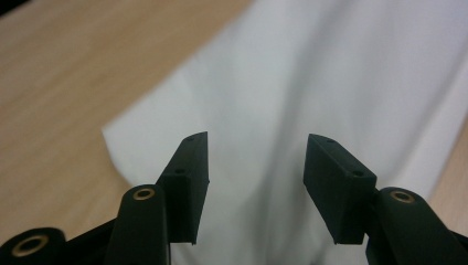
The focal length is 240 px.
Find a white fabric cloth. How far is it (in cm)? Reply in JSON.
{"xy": [343, 70], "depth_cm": 17.3}
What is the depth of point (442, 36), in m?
0.17
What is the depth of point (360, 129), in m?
0.14
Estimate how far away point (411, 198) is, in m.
0.07
